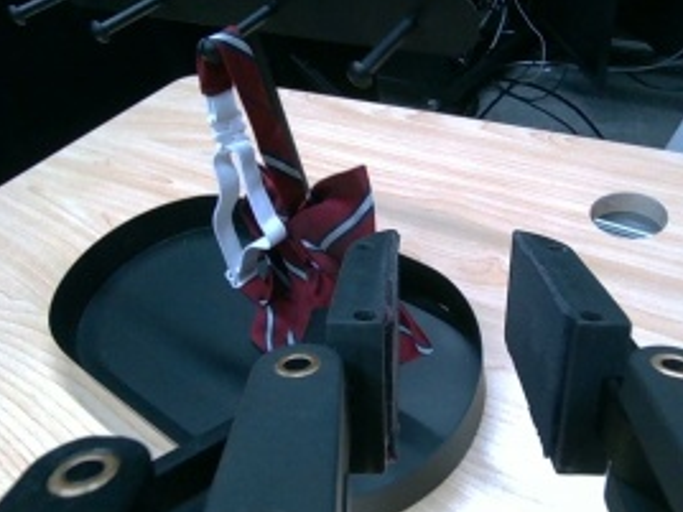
**So how far away from us is the rack peg near (253, 19) in this picture?**
8.9 inches

**Quick check: how far is the point at (243, 365) from the rack peg near (253, 19)?**
7.6 inches

**Depth comparison between the point at (597, 120) and the point at (161, 317): which is farther?**
The point at (597, 120)

**Find the real distance, not the image one, between the black tray near (110, 291) and the point at (82, 403).**
3.7 inches

**What's the distance from my viewpoint to the black tray near (110, 291)?**
16.4 inches

